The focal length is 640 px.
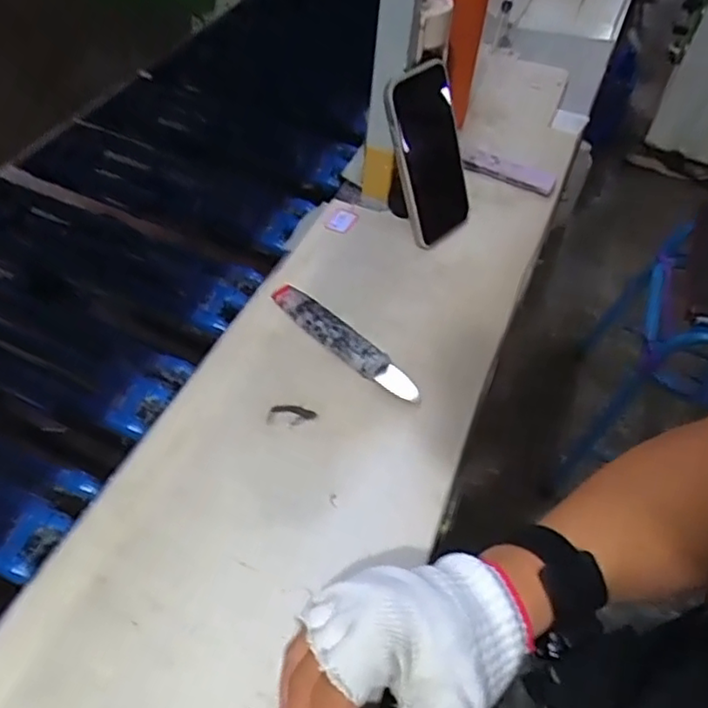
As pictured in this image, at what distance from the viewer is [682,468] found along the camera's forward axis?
382 millimetres

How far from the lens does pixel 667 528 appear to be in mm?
374

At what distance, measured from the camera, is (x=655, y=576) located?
377 mm

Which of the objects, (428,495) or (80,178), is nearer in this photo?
(428,495)

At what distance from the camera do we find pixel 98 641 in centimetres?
39.3

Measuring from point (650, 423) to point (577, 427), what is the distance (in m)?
0.147

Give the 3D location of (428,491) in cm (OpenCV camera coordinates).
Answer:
(5.5, 10.1, 47.0)

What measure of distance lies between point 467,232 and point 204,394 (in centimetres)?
32.0

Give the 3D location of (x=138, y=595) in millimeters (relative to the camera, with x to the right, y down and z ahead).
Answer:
(-139, 155, 412)

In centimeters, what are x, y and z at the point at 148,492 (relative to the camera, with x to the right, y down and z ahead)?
(-14.6, 9.8, 45.3)

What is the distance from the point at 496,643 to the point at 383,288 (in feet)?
1.101

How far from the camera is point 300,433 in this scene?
1.637 ft

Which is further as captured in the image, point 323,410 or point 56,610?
point 323,410

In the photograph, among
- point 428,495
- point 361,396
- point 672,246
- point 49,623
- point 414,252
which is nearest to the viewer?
point 49,623

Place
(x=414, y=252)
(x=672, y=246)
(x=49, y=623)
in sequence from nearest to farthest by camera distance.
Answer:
(x=49, y=623) < (x=414, y=252) < (x=672, y=246)

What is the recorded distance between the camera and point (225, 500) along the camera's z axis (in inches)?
18.02

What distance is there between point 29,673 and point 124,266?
0.494 metres

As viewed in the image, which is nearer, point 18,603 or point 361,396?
point 18,603

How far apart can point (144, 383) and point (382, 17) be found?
1.274ft

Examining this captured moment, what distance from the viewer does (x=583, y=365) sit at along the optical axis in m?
1.429

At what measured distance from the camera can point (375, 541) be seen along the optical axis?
451 mm

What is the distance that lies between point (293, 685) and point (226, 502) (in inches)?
6.19

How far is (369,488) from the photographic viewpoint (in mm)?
471
